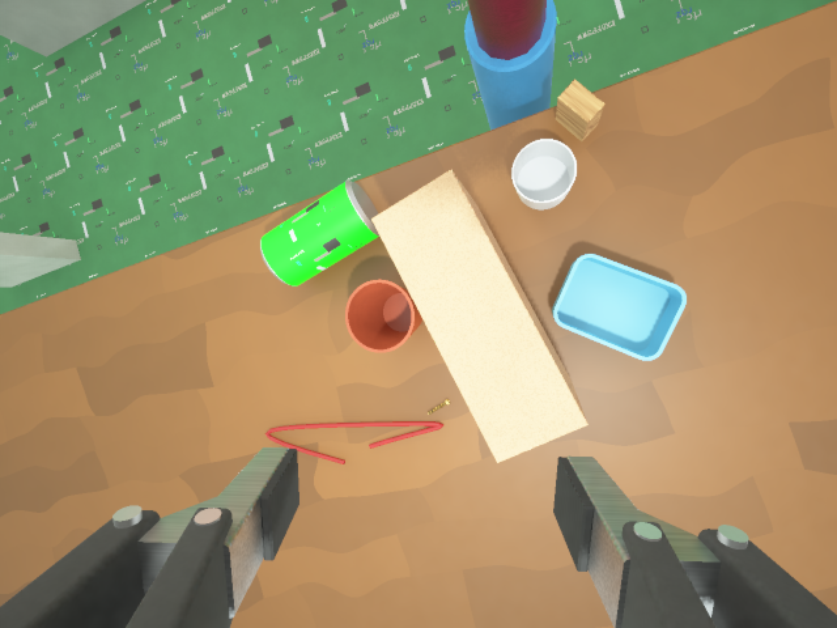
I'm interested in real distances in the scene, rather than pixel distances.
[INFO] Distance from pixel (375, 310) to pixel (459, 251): 183 mm
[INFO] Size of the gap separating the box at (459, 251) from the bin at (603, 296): 14 mm
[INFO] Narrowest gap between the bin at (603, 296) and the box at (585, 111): 115 mm
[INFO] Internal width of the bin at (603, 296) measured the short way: 67 mm
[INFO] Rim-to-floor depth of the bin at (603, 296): 38 mm
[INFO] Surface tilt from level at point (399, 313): 0 degrees
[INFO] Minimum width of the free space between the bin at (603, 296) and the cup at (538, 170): 57 mm
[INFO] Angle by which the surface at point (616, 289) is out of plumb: 90 degrees
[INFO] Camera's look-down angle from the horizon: 75 degrees
